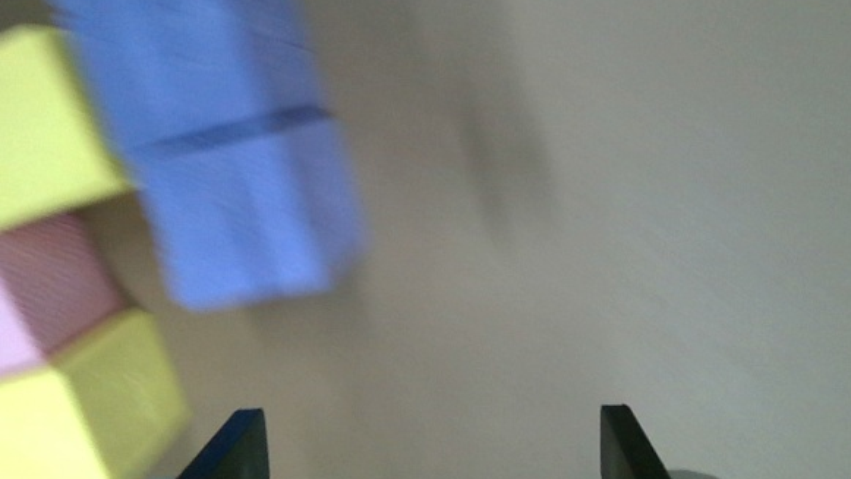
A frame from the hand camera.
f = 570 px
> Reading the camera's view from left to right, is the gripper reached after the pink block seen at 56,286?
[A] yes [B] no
[A]
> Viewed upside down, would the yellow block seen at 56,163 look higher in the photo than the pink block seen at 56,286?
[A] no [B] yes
[A]
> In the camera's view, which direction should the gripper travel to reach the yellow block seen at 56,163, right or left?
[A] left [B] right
[A]
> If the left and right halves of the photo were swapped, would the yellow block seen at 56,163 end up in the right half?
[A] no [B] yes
[B]
